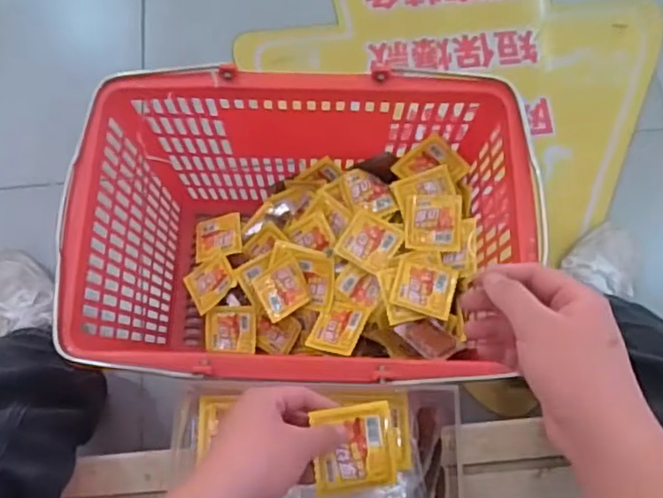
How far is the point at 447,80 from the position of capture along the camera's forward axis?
2.214 ft

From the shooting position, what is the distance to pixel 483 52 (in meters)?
0.995

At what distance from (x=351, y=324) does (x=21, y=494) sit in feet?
1.297

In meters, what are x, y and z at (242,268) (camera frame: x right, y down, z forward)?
(-0.119, 0.026, 0.831)

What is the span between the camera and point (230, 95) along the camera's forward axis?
27.58 inches

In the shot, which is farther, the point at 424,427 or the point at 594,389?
the point at 424,427

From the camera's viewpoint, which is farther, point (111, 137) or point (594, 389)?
point (111, 137)

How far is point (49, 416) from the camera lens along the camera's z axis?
568 millimetres

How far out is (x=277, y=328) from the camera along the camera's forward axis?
0.823 meters

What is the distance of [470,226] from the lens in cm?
75.9

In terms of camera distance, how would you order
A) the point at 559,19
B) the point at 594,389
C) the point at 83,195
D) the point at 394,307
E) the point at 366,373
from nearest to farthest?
the point at 594,389 → the point at 366,373 → the point at 83,195 → the point at 394,307 → the point at 559,19

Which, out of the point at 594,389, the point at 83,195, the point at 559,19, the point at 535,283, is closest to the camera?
the point at 594,389

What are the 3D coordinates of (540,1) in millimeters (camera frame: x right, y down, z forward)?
(336, -399, 1009)

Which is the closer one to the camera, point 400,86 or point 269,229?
point 400,86

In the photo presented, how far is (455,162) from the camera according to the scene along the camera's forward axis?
0.769 m

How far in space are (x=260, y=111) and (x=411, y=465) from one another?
424 mm

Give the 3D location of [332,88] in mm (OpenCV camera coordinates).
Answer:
(1, -179, 692)

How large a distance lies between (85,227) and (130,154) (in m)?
0.139

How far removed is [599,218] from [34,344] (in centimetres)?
76.4

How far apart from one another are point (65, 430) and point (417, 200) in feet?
1.539

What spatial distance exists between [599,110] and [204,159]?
604 mm

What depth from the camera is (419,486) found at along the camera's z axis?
0.591 metres

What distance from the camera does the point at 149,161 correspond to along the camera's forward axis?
2.631ft
